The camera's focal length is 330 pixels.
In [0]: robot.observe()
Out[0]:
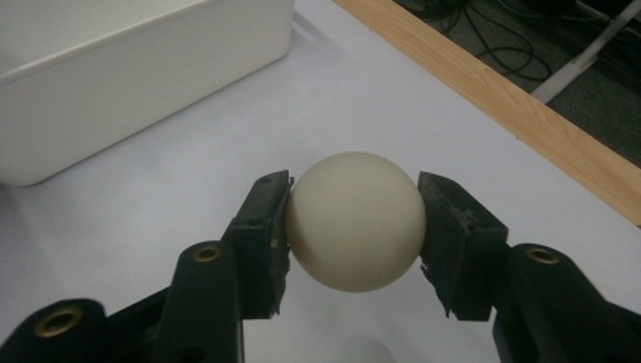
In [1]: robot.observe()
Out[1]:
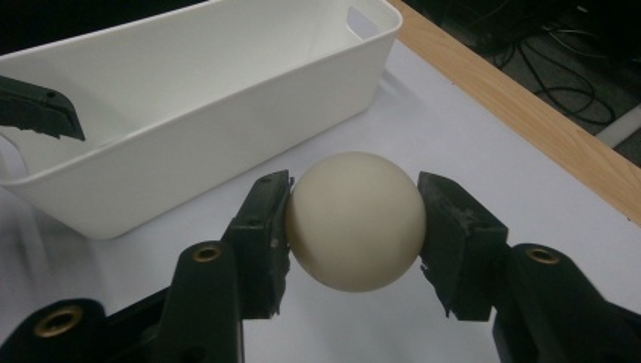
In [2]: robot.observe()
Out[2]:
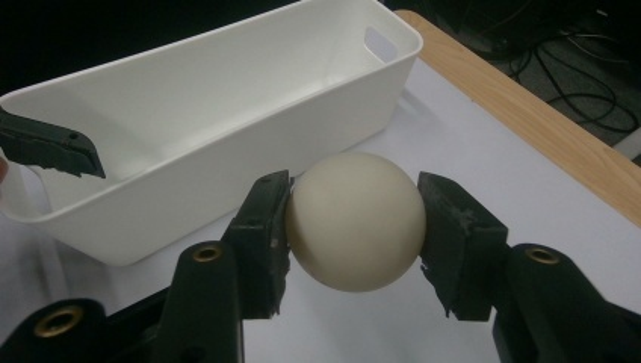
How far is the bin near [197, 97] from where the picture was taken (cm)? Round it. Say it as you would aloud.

twenty-seven centimetres

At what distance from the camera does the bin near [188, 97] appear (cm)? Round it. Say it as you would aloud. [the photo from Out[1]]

twenty-nine centimetres

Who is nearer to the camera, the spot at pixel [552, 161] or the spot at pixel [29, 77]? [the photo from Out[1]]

the spot at pixel [29, 77]

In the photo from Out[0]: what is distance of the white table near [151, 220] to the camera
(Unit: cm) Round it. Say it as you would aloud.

twenty-four centimetres

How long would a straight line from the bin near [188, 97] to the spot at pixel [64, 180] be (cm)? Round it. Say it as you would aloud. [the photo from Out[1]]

fifteen centimetres

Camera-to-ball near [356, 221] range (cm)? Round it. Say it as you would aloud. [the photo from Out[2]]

eight centimetres

